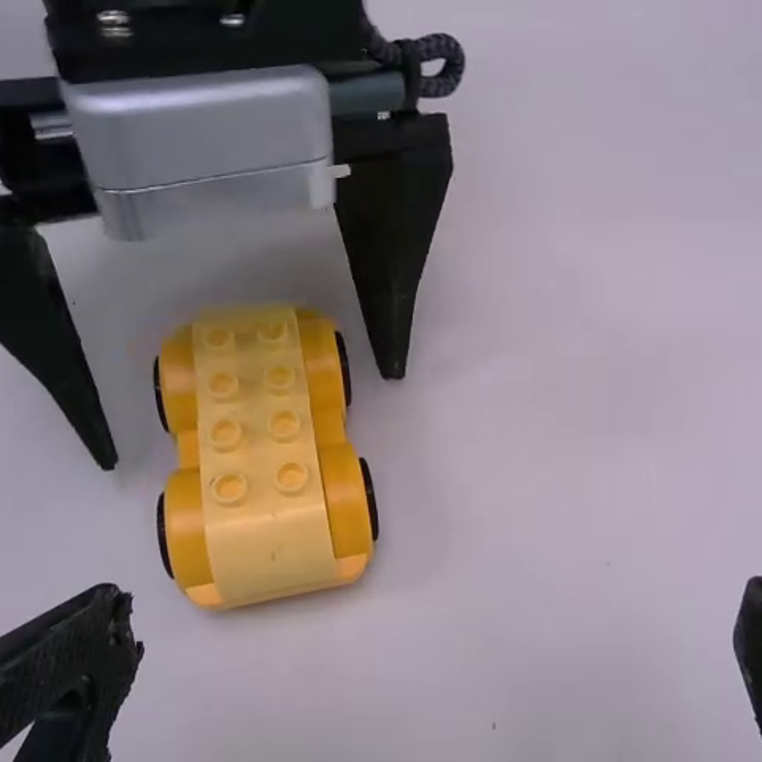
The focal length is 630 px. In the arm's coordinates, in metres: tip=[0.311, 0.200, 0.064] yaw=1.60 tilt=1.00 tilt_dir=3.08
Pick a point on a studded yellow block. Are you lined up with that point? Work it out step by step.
Studded yellow block: pixel (267, 504)
Going straight down, the gripper lands at: (390, 686)
Offset right in the picture: about -0.037 m
Offset up in the picture: about 0.040 m
Picture right, in the arm's axes = (cos(yaw), sin(yaw)) = (cos(1.60), sin(1.60)) = (-0.029, 1.000)
Picture up, in the arm's axes = (-sin(yaw), cos(yaw)) = (-1.000, -0.029)
Move = offset right * picture right + offset up * picture up = -0.037 * (-0.029, 1.000) + 0.040 * (-1.000, -0.029) = (-0.039, -0.038) m
Goal = tip + move = (0.311, 0.200) + (-0.039, -0.038) = (0.272, 0.162) m
Length of the move = sqrt((-0.039)^2 + (-0.038)^2) = 0.054 m
Lined up (within 0.02 m)? 0.054 >= 0.02, so no
